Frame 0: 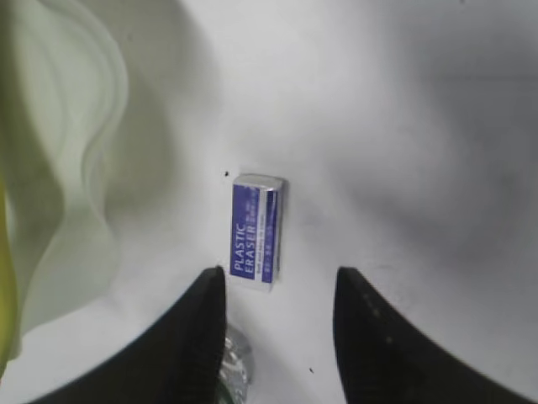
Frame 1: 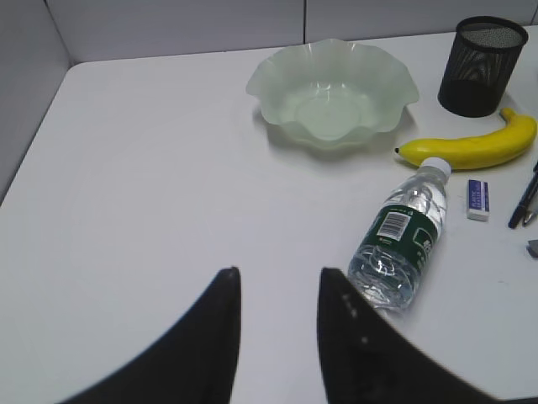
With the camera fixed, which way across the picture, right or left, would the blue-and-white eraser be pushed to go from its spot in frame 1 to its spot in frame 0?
left
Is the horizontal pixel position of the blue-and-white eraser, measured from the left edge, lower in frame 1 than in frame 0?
no
